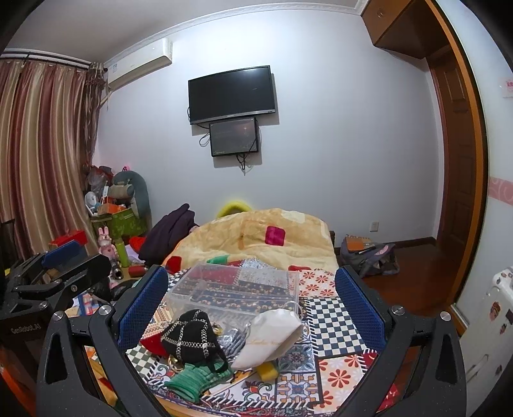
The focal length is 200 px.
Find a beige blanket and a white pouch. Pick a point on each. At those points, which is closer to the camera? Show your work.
Beige blanket: pixel (282, 238), depth ≈ 85.0 cm
White pouch: pixel (276, 329), depth ≈ 24.7 cm
Depths: 24.7 < 85.0
Answer: white pouch
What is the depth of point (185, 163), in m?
1.70
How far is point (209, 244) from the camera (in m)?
0.90
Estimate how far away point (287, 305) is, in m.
0.42
